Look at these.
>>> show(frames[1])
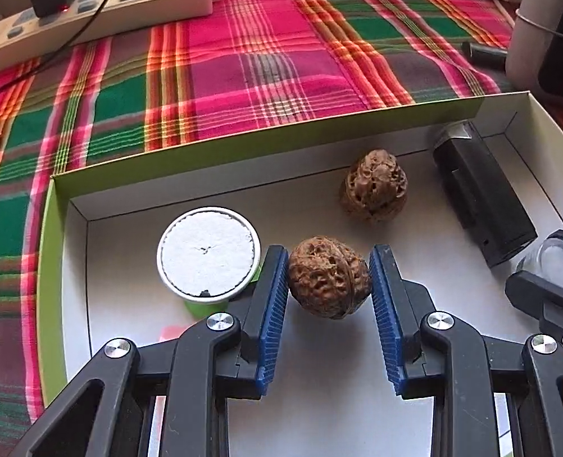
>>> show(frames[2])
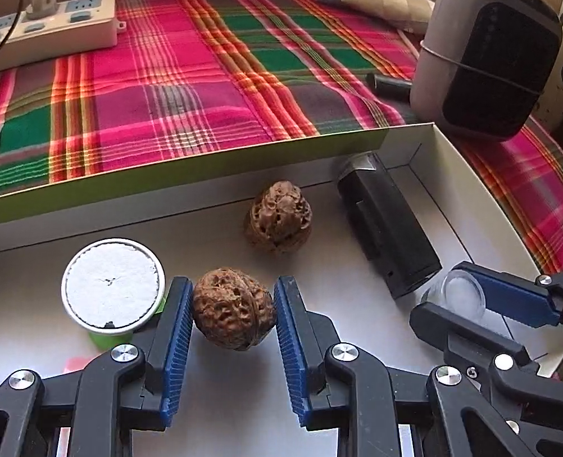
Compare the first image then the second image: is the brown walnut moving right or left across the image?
Left.
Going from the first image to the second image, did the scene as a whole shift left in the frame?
Yes.
